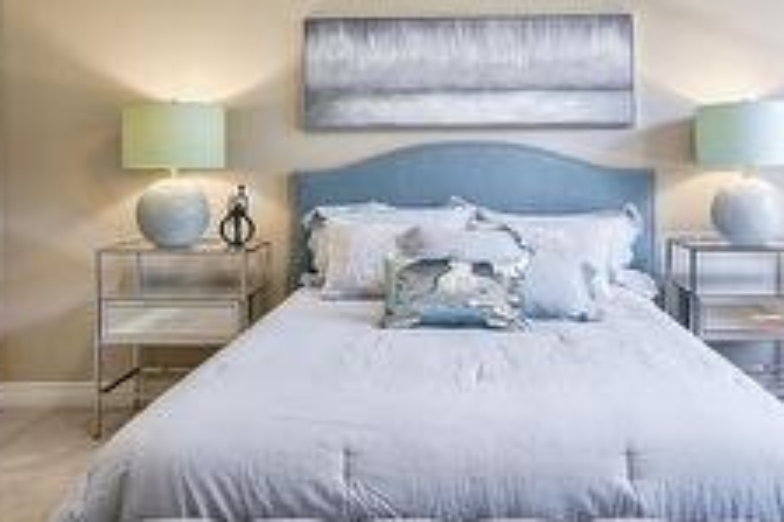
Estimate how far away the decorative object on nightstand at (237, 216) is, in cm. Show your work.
Endpoints: (236, 185), (250, 245)
True span: about 28.4 cm
Apparent span = sqrt((250 - 236)^2 + (245 - 185)^2) = 62 px
Focal length: about 800 px
Distance from the camera = focal length * true span / apparent span = 800 * 28.4 / 62 = 366.5 cm
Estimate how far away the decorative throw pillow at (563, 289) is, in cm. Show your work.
Endpoints: (518, 288), (597, 288)
True span: about 27.8 cm
Apparent span = 597 - 518 = 79 px
Distance from the camera = focal length * true span / apparent span = 800 * 27.8 / 79 = 281.5 cm
